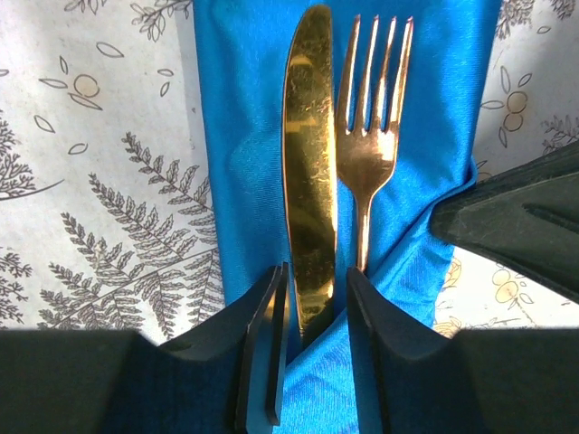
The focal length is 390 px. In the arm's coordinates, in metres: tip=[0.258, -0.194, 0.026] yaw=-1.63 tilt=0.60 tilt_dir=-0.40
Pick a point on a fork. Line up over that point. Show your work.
Fork: pixel (365, 145)
Spot straight below the gripper: (315, 270)
Offset right in the picture ~ 0.019 m
Offset up in the picture ~ 0.046 m
Picture right, in the arm's axes = (cos(yaw), sin(yaw)) = (cos(-1.63), sin(-1.63)) = (-0.059, -0.998)
Picture up, in the arm's axes = (-sin(yaw), cos(yaw)) = (0.998, -0.059)
Move = offset right * picture right + offset up * picture up = 0.019 * (-0.059, -0.998) + 0.046 * (0.998, -0.059) = (0.045, -0.022) m
New position = tip + move = (0.258, -0.194) + (0.045, -0.022) = (0.303, -0.216) m
Distance to move = sqrt(0.045**2 + (-0.022)**2) = 0.050 m
Lined up before moving (within 0.02 m)? 0.050 >= 0.02, so no
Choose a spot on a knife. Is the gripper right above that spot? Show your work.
Knife: pixel (309, 183)
Spot straight below the gripper: (315, 270)
Offset right in the picture ~ -0.002 m
Offset up in the picture ~ 0.034 m
Picture right, in the arm's axes = (cos(yaw), sin(yaw)) = (cos(-1.63), sin(-1.63)) = (-0.059, -0.998)
Picture up, in the arm's axes = (-sin(yaw), cos(yaw)) = (0.998, -0.059)
Move = offset right * picture right + offset up * picture up = -0.002 * (-0.059, -0.998) + 0.034 * (0.998, -0.059) = (0.034, 0.000) m
New position = tip + move = (0.258, -0.194) + (0.034, 0.000) = (0.292, -0.194) m
Distance to move = sqrt(0.034**2 + 0.000**2) = 0.034 m
Lined up (within 0.02 m)? 0.034 >= 0.02, so no
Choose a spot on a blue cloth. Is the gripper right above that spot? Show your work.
Blue cloth: pixel (243, 27)
Spot straight below the gripper: (315, 270)
Offset right in the picture ~ -0.022 m
Offset up in the picture ~ 0.084 m
Picture right, in the arm's axes = (cos(yaw), sin(yaw)) = (cos(-1.63), sin(-1.63)) = (-0.059, -0.998)
Picture up, in the arm's axes = (-sin(yaw), cos(yaw)) = (0.998, -0.059)
Move = offset right * picture right + offset up * picture up = -0.022 * (-0.059, -0.998) + 0.084 * (0.998, -0.059) = (0.085, 0.017) m
New position = tip + move = (0.258, -0.194) + (0.085, 0.017) = (0.343, -0.177) m
Distance to move = sqrt(0.085**2 + 0.017**2) = 0.087 m
Lined up (within 0.02 m)? 0.087 >= 0.02, so no
